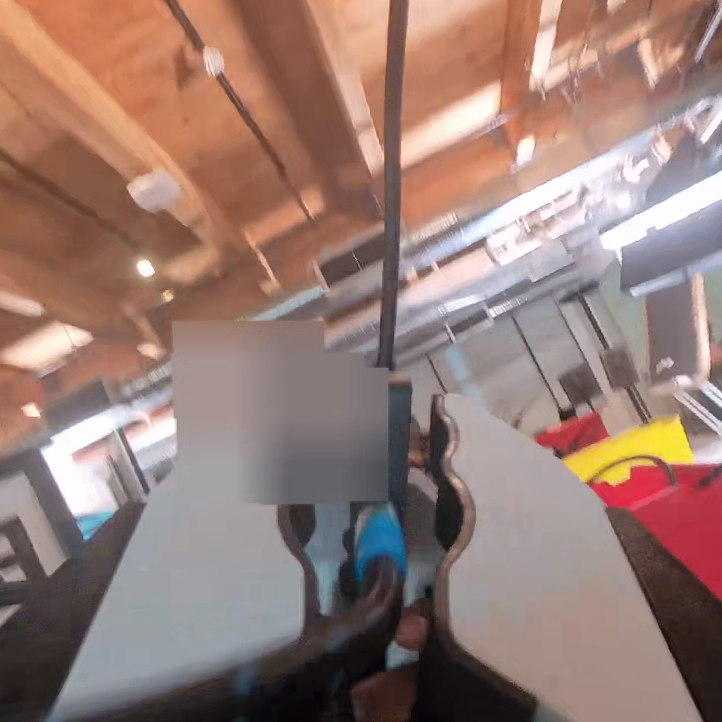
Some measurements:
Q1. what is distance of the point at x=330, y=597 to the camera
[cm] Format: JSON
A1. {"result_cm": 18}

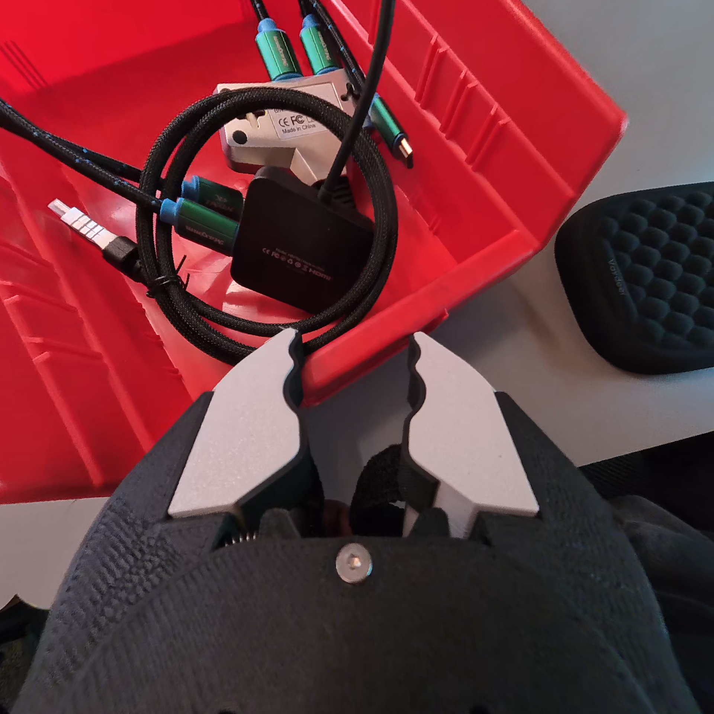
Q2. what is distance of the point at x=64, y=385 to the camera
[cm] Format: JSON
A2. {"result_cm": 11}

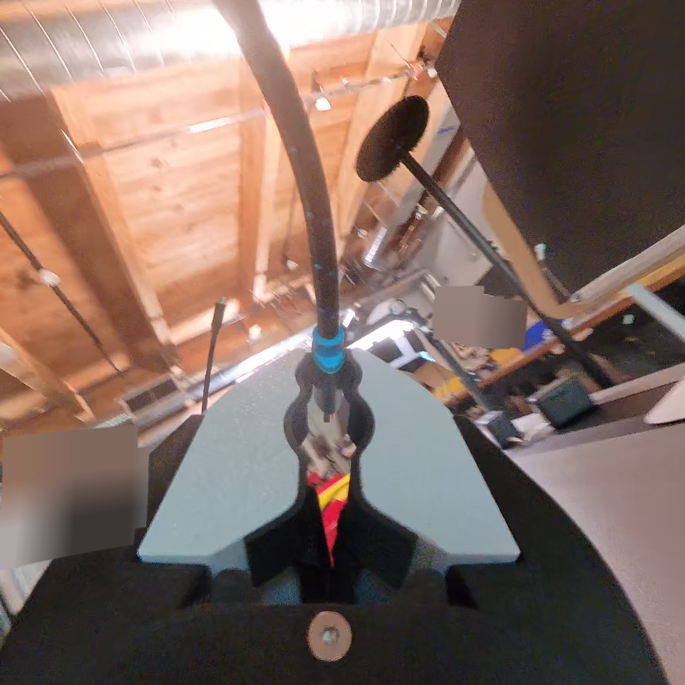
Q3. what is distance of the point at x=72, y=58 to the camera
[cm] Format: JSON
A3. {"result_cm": 149}

